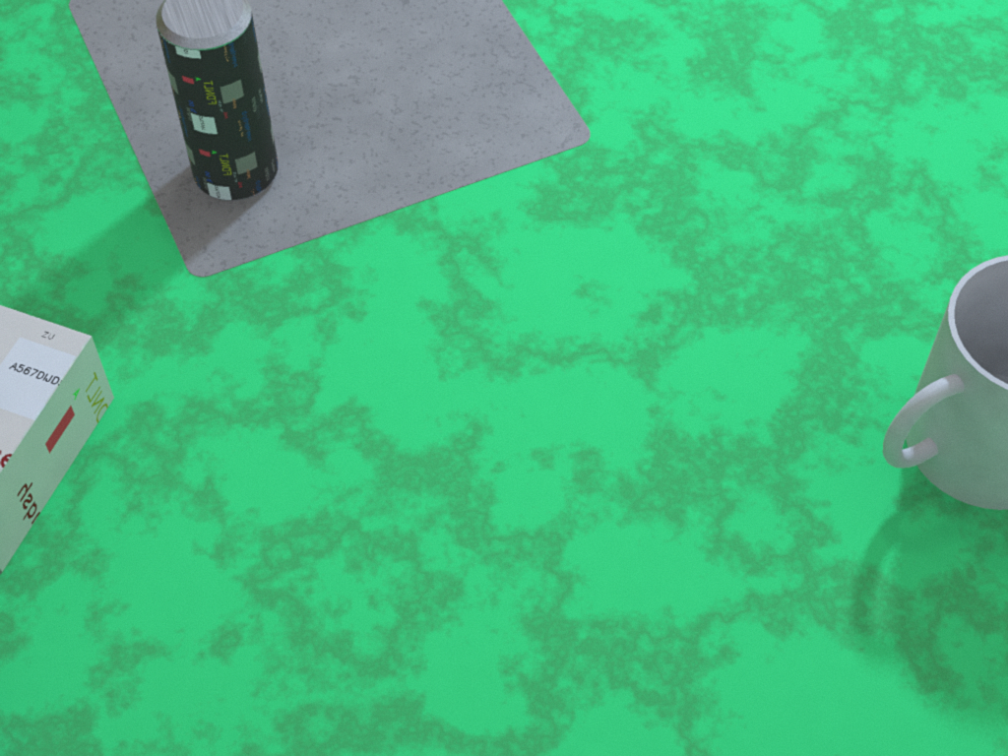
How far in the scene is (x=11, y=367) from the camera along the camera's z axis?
2.747 ft

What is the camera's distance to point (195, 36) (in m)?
0.872

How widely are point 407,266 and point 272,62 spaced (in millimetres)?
195

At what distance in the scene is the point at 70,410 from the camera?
33.58 inches

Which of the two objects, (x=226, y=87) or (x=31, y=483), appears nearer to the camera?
(x=31, y=483)

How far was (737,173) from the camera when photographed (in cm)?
99.4

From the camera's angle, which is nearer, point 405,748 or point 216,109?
point 405,748

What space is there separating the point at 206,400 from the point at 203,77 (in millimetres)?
180

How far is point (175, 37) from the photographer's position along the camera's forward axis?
87.4cm

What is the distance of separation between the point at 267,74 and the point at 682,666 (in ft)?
1.591

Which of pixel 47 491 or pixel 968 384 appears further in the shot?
pixel 47 491

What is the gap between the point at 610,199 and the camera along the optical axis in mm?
982

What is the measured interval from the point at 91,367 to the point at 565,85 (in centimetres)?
36.7

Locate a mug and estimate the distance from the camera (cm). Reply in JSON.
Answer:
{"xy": [963, 397], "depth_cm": 80.2}

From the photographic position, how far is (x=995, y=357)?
89.1cm

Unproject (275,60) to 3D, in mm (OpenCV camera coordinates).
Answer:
(-151, -209, 1050)

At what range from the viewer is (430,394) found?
900 mm

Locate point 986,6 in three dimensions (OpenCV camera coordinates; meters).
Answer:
(0.327, -0.251, 1.079)
